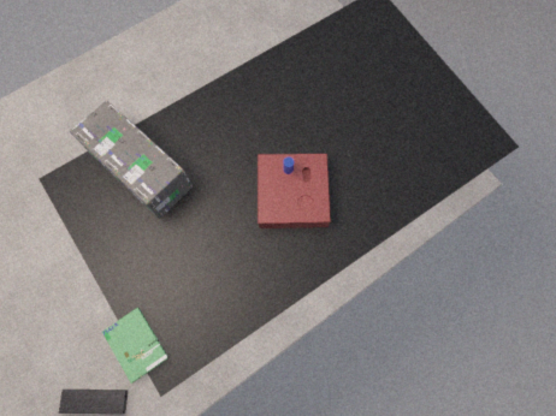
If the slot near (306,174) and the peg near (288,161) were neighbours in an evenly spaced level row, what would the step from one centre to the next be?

2.5 cm

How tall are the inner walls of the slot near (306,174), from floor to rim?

1.1 cm

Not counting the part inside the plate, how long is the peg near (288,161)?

2.7 cm

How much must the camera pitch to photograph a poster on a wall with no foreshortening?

74°

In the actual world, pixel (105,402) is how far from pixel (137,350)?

6.4 cm

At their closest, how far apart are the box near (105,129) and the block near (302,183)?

8.8 cm

